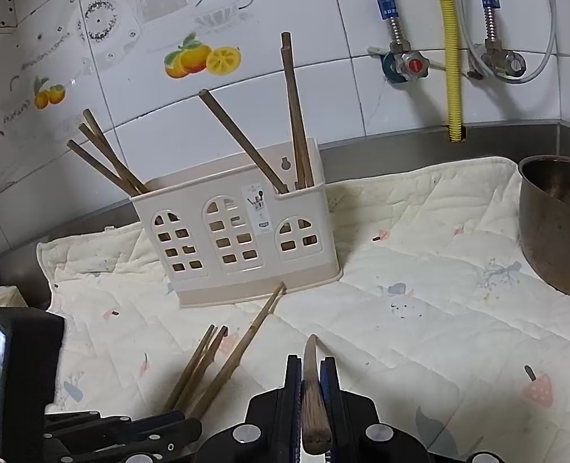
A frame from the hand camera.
* **the quilted mat located at (448,325) to the surface at (479,355) dist (centimeters):** 4
* **range to the surface at (216,404) (centimeters):** 25
* **nearer the camera, the quilted mat located at (448,325) or the surface at (400,148):** quilted mat located at (448,325)
* **spatial distance the surface at (363,404) to the surface at (208,124) (centimeters):** 42
* **the surface at (126,45) distance from the surface at (400,148) (centimeters):** 39
* **depth to the surface at (208,124) (centimeters):** 44
